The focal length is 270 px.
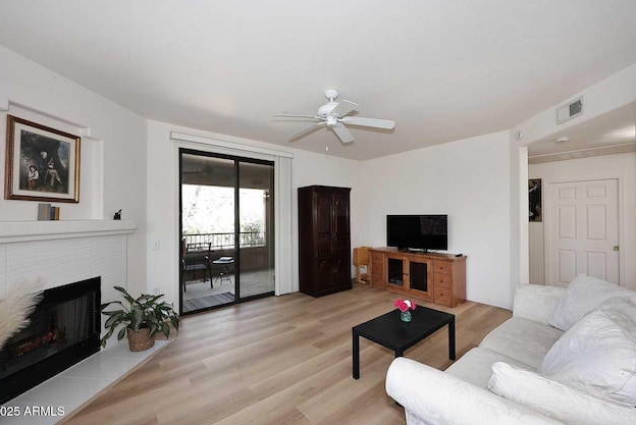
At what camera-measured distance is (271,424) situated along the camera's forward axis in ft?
6.04

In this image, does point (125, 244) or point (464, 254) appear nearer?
point (125, 244)

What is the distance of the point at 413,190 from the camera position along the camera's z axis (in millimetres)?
5148

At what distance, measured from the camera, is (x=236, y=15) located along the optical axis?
166 centimetres

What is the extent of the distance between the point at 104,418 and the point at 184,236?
2.43 m

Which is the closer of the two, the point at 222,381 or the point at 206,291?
the point at 222,381

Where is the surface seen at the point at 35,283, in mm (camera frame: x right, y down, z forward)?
(-2185, 551, 2100)

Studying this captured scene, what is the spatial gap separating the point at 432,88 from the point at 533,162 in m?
3.54

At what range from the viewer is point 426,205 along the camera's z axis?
4.95 meters

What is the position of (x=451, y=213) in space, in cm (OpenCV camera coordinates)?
(225, 2, 463)

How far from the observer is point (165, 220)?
11.8ft

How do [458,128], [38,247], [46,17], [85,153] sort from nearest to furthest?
[46,17], [38,247], [85,153], [458,128]

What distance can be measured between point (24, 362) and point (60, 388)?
0.35m

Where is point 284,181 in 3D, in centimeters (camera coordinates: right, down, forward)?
(-58, -54, 480)

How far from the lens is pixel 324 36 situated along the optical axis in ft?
6.06

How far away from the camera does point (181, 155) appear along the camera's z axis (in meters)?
3.84

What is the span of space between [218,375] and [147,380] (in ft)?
1.93

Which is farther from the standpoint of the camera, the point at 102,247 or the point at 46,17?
the point at 102,247

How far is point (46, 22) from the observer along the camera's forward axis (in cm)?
172

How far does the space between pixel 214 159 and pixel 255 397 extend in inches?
128

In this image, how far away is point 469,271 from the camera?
4415 mm

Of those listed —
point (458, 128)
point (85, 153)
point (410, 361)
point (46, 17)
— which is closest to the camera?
point (410, 361)

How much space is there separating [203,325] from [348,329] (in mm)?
1832
